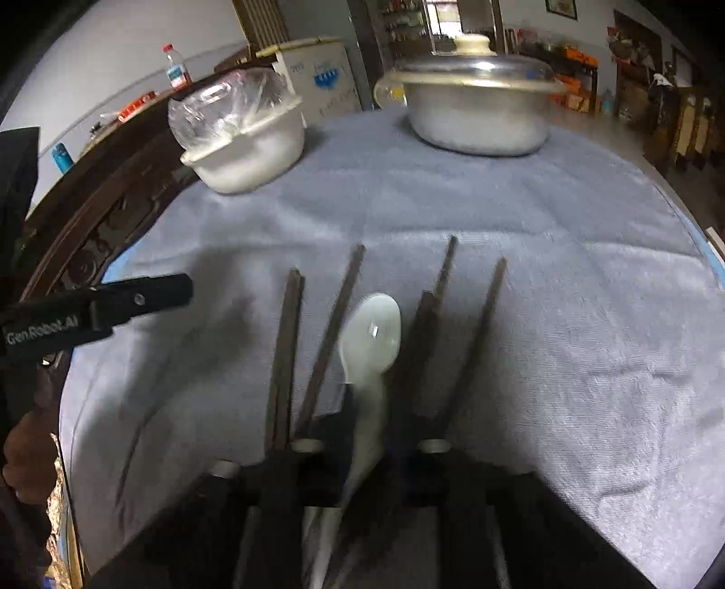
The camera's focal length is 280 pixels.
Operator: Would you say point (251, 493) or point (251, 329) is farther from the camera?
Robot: point (251, 329)
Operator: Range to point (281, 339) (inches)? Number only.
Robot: 6.6
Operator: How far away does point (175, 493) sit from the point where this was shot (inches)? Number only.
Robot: 4.8
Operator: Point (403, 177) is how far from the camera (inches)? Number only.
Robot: 9.6
